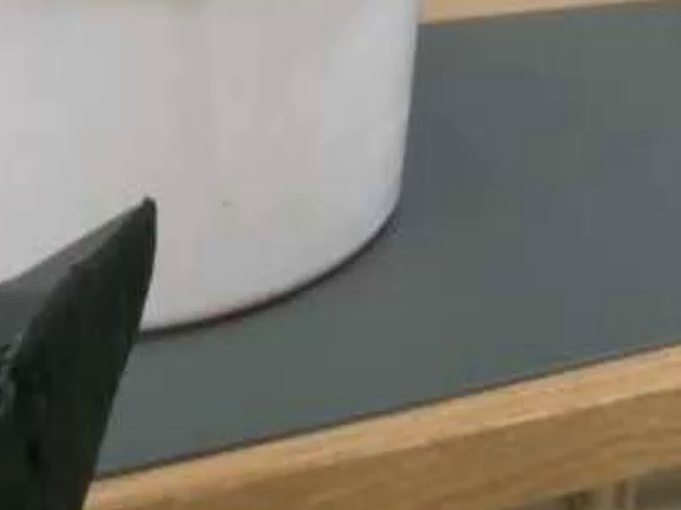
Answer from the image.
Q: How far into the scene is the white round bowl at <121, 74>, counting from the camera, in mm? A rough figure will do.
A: 238
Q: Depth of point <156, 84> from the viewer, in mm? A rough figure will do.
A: 241
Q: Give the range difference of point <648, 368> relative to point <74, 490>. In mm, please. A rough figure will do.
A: 143
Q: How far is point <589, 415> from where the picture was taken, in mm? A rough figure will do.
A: 241
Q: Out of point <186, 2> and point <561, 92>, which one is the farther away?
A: point <561, 92>
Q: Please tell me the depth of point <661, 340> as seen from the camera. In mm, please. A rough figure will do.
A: 255
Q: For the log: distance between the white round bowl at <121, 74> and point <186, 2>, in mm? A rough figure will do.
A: 25
